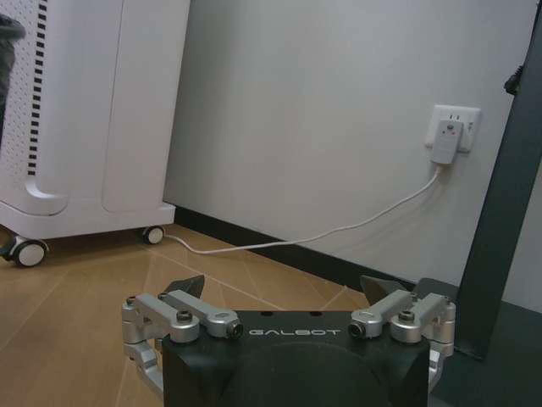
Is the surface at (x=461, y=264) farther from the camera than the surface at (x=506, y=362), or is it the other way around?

surface at (x=461, y=264)

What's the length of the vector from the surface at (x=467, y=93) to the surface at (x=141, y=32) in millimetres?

655

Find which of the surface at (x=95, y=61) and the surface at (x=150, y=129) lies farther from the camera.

surface at (x=150, y=129)

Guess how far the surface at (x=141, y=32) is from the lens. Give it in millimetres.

645

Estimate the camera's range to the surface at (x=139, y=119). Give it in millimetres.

691

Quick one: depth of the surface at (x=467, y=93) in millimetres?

652

